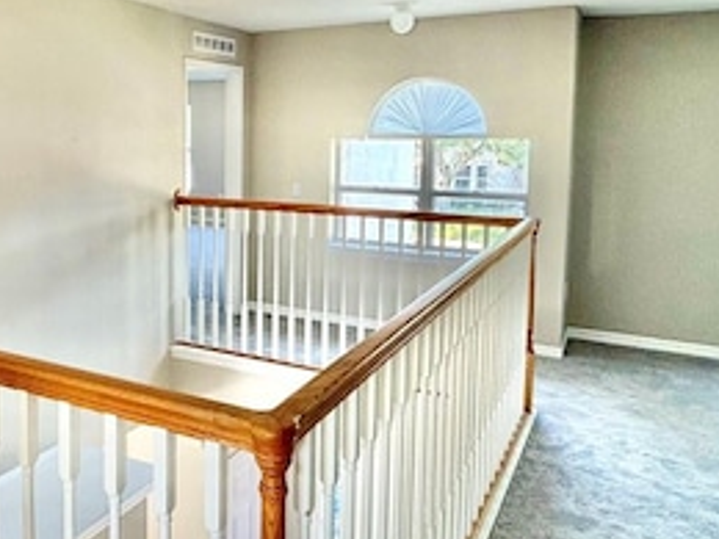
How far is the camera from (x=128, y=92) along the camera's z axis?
171 inches

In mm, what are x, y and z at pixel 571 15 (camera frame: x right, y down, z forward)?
(1336, -1713, 5129)

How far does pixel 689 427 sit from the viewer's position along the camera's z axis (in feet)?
14.6

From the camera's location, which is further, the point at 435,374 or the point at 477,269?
the point at 477,269

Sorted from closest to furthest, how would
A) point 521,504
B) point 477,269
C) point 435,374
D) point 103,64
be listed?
point 435,374 → point 477,269 → point 521,504 → point 103,64

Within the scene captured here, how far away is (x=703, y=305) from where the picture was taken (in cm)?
570

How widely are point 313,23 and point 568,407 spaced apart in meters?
3.18

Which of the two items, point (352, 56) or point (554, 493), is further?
point (352, 56)

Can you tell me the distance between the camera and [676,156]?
18.3 feet

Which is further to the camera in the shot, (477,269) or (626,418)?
(626,418)

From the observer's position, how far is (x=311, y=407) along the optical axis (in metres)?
1.33

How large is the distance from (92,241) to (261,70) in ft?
8.22

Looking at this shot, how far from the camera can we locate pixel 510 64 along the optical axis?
5.33 metres

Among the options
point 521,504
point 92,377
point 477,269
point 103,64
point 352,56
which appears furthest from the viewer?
point 352,56

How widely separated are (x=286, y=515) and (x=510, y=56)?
4.60 m

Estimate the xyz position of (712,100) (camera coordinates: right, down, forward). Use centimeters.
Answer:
(227, -117, 545)

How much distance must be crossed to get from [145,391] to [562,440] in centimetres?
316

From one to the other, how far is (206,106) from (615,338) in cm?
404

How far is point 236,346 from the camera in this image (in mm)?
4918

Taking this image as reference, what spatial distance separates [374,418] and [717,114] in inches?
181

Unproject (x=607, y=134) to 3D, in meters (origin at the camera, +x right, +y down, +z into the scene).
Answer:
(1.69, -1.01, 5.70)

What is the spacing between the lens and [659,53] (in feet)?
18.1

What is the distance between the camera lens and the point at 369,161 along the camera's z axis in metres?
5.92
